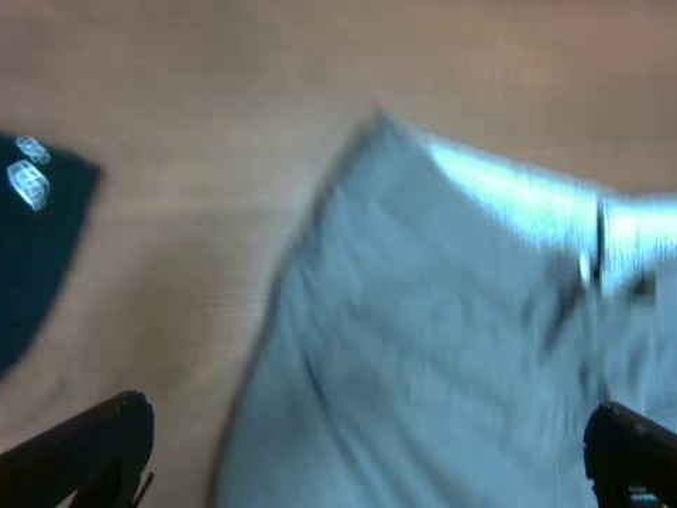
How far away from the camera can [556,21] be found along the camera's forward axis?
336 millimetres

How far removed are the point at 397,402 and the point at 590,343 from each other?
146mm

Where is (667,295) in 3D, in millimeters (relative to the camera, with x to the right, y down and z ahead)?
(247, 31, 324)

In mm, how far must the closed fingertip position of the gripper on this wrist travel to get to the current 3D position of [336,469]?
209

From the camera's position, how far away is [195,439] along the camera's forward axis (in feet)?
0.889

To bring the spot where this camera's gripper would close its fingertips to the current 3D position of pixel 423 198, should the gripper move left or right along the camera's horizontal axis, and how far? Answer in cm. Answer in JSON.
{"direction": "right", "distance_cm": 5.2}

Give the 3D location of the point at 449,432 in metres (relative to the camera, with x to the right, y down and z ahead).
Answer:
(0.072, 0.116, 0.291)

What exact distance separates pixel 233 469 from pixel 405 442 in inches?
4.13

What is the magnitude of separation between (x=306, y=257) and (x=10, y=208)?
0.164m

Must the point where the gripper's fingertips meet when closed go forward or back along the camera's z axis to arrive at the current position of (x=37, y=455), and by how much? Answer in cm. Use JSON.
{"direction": "back", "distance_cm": 2.6}

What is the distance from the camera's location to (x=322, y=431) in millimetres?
281

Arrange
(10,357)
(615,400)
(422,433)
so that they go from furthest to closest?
(615,400) → (422,433) → (10,357)

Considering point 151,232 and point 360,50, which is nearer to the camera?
point 151,232

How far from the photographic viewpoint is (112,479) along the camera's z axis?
0.086 metres

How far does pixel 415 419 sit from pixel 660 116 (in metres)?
0.301

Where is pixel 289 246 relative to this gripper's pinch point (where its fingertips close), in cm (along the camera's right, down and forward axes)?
(-3.6, -3.9, 19.6)

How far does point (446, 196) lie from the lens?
308 mm

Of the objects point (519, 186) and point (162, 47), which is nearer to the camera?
point (162, 47)

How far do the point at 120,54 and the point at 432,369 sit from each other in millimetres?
277

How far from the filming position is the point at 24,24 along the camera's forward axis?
0.283 m

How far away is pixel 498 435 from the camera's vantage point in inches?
11.64

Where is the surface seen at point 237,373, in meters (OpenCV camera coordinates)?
(-0.060, 0.071, 0.278)

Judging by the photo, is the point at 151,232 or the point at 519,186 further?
the point at 519,186

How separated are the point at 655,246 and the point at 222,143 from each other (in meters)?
0.319

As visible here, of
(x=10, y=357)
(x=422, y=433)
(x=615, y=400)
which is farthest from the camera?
(x=615, y=400)

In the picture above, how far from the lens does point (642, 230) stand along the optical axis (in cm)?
32.6

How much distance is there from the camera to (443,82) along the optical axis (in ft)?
1.042
